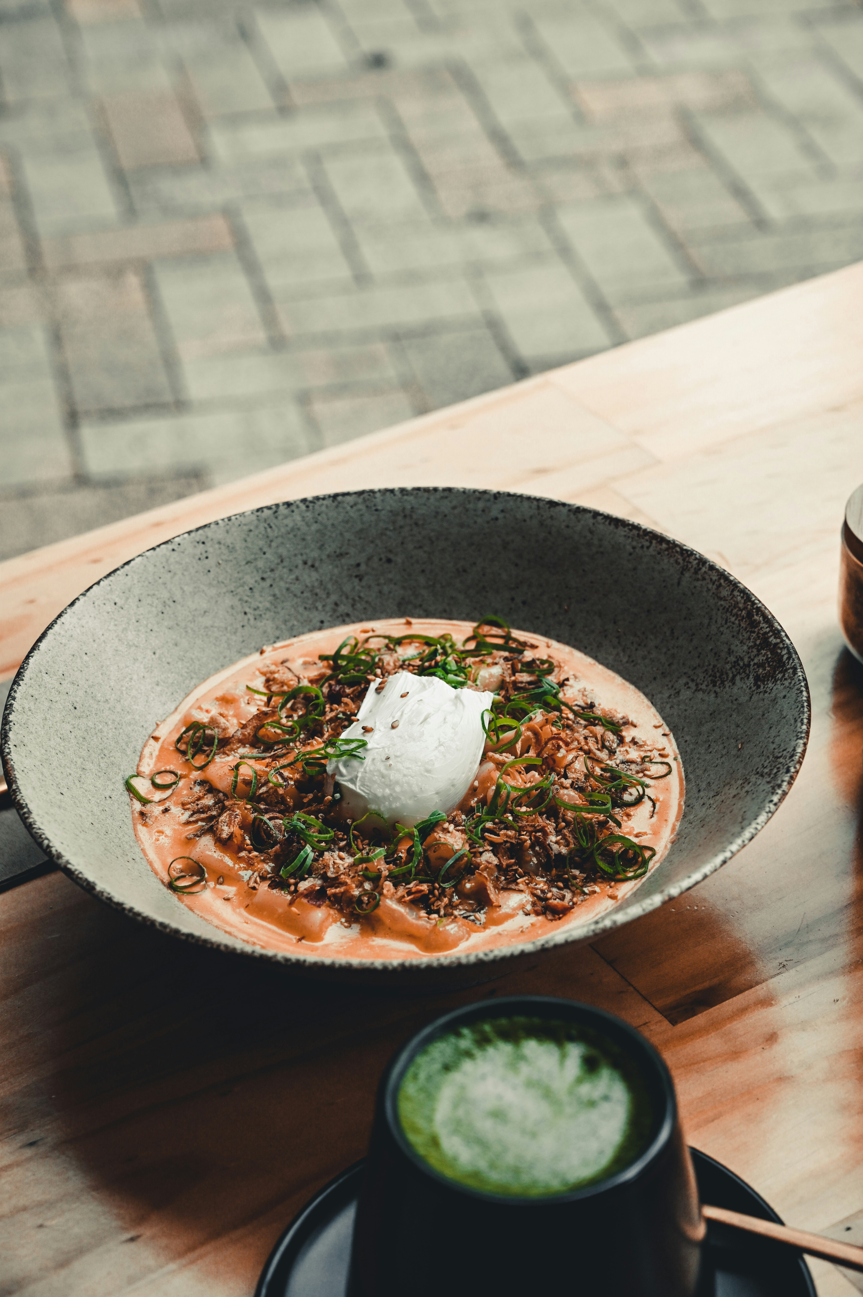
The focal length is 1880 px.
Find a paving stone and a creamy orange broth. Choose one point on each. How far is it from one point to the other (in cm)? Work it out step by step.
Paving stone: pixel (199, 442), depth ≈ 136.8 cm
Creamy orange broth: pixel (391, 914), depth ≈ 57.8 cm
Difference in the image plane ≈ 28.0 cm
Depth difference = 136.8 − 57.8 = 79.0 cm
Total distance = √(difference in the image plane² + depth difference²) = √(28.0² + 79.0²) = 83.8 cm
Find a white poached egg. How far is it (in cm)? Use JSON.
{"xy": [412, 748], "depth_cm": 62.7}
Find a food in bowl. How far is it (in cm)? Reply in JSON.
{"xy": [406, 791], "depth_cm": 62.1}
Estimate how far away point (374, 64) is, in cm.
181.8
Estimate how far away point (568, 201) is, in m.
1.617
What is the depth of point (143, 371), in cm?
142.9
